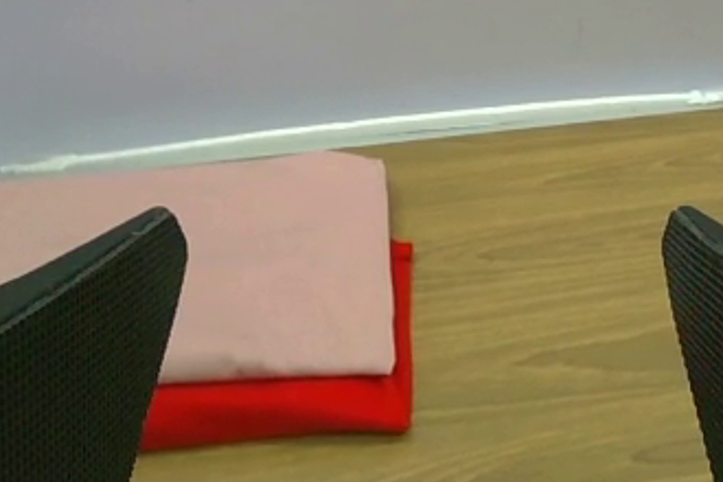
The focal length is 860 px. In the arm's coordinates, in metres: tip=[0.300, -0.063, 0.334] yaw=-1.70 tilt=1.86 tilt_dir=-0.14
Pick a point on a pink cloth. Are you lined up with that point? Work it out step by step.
Pink cloth: at (285, 296)
Where the gripper would land if lowered straight down: below the image
Gap right in the image ≈ -0.101 m
Gap up in the image ≈ 0.256 m
Image right, in the arm's axes = (cos(yaw), sin(yaw)) = (cos(-1.70), sin(-1.70)) = (-0.129, -0.992)
Image up, in the arm's axes = (-sin(yaw), cos(yaw)) = (0.992, -0.129)
Move = gap right * image right + gap up * image up = -0.101 * (-0.129, -0.992) + 0.256 * (0.992, -0.129) = (0.267, 0.067) m
New position = tip + move = (0.300, -0.063) + (0.267, 0.067) = (0.567, 0.004) m
Length of the move = sqrt(0.267^2 + 0.067^2) = 0.275 m
Lined up (within 0.02 m)? 0.275 >= 0.02, so no
